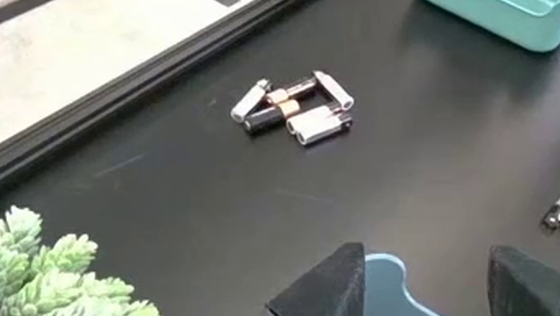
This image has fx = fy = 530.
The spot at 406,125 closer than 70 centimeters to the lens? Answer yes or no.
Yes.

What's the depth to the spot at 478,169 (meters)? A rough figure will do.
It's roughly 0.45 meters from the lens.

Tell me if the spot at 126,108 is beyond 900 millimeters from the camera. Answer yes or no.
No.

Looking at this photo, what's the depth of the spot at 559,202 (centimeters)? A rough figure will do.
Close to 42 centimeters.

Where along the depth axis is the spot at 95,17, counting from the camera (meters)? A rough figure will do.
Depth: 1.91 meters.

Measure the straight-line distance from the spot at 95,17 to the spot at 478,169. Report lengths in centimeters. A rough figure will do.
About 171 centimeters, straight-line.

